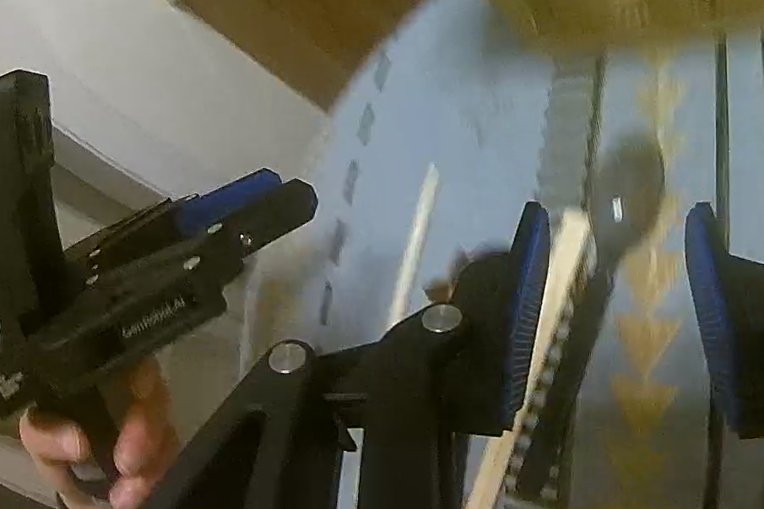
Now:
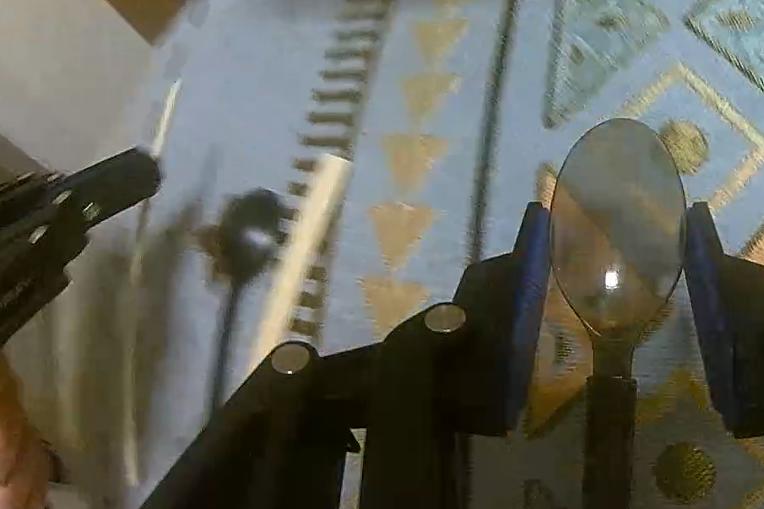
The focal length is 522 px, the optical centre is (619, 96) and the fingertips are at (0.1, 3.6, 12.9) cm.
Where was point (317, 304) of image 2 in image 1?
[567, 345]
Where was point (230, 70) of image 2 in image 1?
[436, 132]
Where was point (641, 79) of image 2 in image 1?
out of view
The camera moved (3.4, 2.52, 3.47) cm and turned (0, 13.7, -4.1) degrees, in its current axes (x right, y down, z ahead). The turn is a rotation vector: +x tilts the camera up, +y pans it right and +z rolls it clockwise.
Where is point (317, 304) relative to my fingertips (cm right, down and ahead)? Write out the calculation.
In image 1: (567, 345)
Lens distortion: too large to triangulate
Depth ≈ 15.4 cm
Right of the camera ≈ -10.9 cm
Down from the camera ≈ 7.5 cm
Offset = (right, down, depth) - fingertips = (-10.9, 7.5, 15.4) - (0.1, 3.6, 12.9) = (-11.0, 3.9, 2.5) cm
Between the fingers? no
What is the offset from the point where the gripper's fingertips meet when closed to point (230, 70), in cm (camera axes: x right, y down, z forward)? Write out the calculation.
In image 1: (436, 132)
Lens distortion: too large to triangulate
Depth ≈ 22.2 cm
Right of the camera ≈ -20.8 cm
Down from the camera ≈ -1.4 cm
Offset = (right, down, depth) - fingertips = (-20.8, -1.4, 22.2) - (0.1, 3.6, 12.9) = (-20.9, -5.0, 9.3) cm
Between the fingers? no
